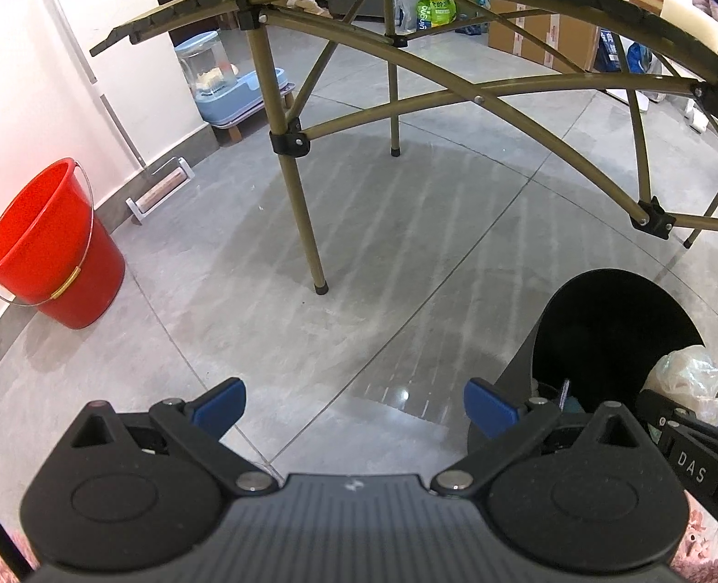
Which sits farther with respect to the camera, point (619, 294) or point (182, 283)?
point (182, 283)

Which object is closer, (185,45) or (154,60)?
(154,60)

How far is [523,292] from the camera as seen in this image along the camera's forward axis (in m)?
0.572

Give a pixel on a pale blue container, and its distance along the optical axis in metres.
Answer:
[230, 90], 0.837 metres

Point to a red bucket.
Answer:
(46, 248)

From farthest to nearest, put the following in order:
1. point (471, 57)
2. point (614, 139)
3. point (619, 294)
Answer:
point (471, 57) → point (614, 139) → point (619, 294)

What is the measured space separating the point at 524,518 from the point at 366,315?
53.6 cm

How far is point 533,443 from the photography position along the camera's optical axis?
0.071m

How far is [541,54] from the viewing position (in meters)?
1.164

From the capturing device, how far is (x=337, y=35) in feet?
0.727

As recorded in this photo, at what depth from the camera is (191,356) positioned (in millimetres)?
567

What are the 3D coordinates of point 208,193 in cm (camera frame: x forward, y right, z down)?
(81.8, -39.5, -26.0)

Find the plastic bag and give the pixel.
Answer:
[689,381]

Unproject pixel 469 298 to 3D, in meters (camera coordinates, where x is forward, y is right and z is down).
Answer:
(0.576, 0.192, 0.012)

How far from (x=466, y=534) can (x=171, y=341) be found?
0.667 meters

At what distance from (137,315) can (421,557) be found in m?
0.765

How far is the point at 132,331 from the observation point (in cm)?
60.9

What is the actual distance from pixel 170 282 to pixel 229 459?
71.5 cm

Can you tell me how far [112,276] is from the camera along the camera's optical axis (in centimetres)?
64.4

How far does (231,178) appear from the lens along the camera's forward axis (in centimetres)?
84.1
